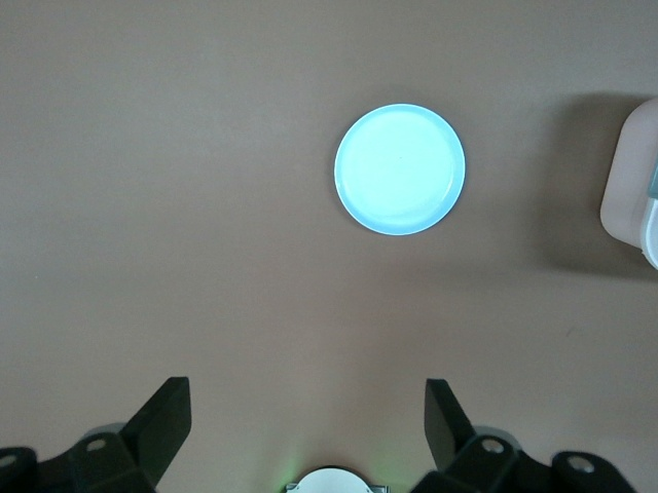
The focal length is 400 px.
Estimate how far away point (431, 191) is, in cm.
58.2
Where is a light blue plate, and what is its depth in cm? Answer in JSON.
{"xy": [401, 168], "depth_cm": 57.8}
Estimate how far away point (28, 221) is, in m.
0.64
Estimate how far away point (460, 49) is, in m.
0.54
